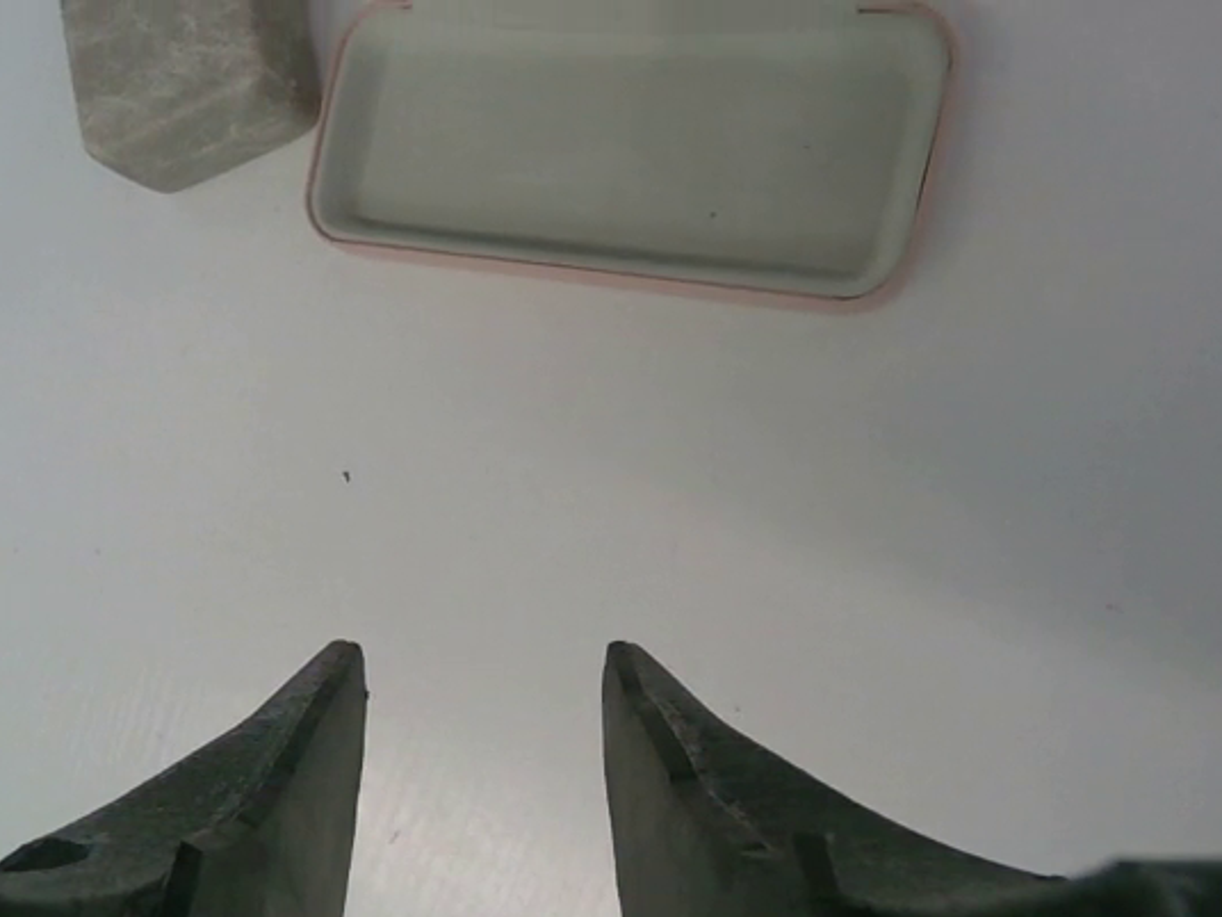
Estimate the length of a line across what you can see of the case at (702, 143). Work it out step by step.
Real size ≈ 16.2 cm
Edges: (325, 119), (932, 158)
Size in pixels = √((932 − 325)² + (158 − 119)²) = 608 px
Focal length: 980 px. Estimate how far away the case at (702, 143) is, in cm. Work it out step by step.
Depth = focal length × real size ÷ size in pixels = 980 × 16.2 ÷ 608 = 26.1 cm
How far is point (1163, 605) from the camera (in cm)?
20.5
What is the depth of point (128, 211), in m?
0.319
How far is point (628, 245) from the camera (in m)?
0.251
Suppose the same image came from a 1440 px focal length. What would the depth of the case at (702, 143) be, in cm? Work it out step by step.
Depth = focal length × real size ÷ size in pixels = 1440 × 16.2 ÷ 608 = 38.4 cm
